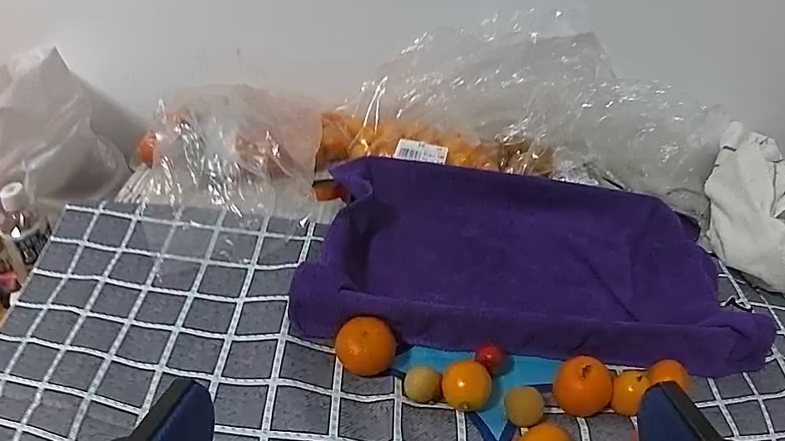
> Taking the white cloth at (756, 192) as reference, does the large round orange at (362, 345) lie to the right or left of it in the picture?
left
> In the frame, is the white cloth at (756, 192) to the right or to the left of the purple towel at (465, 256)?
right
> Assuming the white cloth at (756, 192) stays put, should the large round orange at (362, 345) be carried down or up in the picture to reach it?
up
> Picture-wise, does getting the purple towel at (465, 256) to the large round orange at (362, 345) require moving it down or up?
down
> I'm curious, is the large round orange at (362, 345) narrower than 2.9 centimeters?
no
